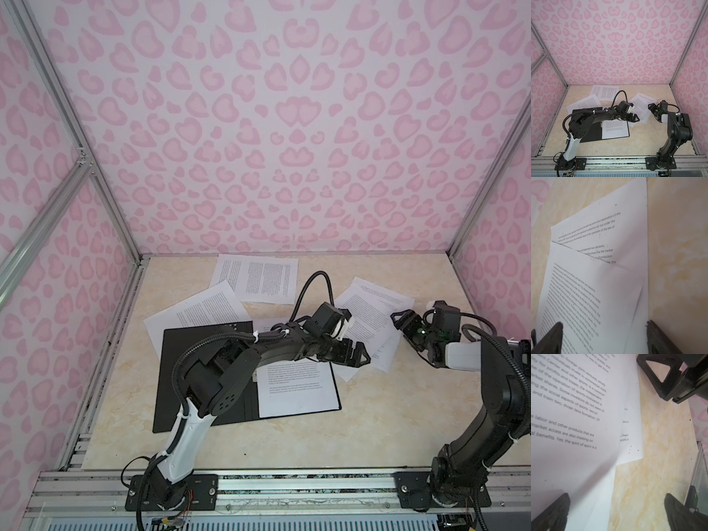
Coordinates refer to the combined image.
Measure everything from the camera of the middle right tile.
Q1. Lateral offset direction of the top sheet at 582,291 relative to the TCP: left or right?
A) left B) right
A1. A

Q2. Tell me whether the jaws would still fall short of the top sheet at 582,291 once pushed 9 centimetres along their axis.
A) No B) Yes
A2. A

